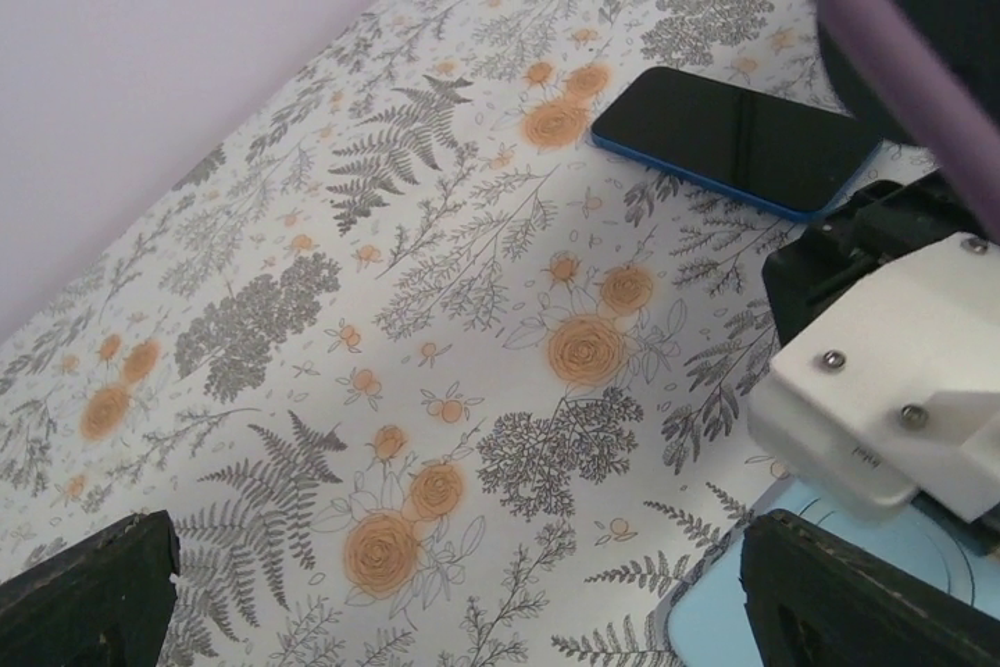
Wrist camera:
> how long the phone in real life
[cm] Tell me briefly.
14.4 centimeters or so.
